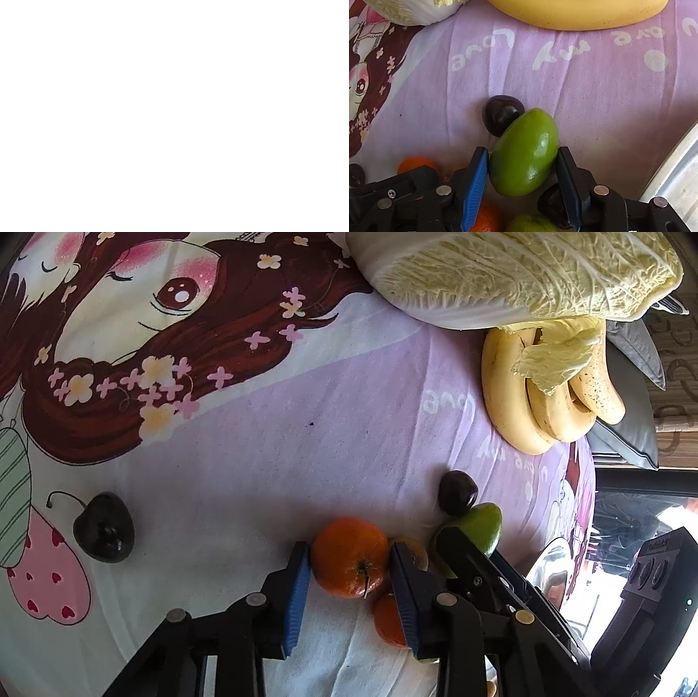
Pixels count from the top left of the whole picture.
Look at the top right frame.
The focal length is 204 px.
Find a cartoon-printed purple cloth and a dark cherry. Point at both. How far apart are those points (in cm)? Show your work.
Cartoon-printed purple cloth: pixel (599, 77), depth ≈ 13.0 cm
Dark cherry: pixel (503, 114), depth ≈ 12.5 cm
Offset in the image plane ≈ 6.8 cm
Depth offset = 13.0 − 12.5 = 0.5 cm
Total distance = √(offset in the image plane² + depth offset²) = √(6.8² + 0.5²) = 6.8 cm
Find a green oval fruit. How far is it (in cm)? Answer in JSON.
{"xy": [524, 153], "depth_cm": 10.4}
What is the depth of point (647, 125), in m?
0.112
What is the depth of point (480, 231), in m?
0.100
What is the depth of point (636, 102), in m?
0.118
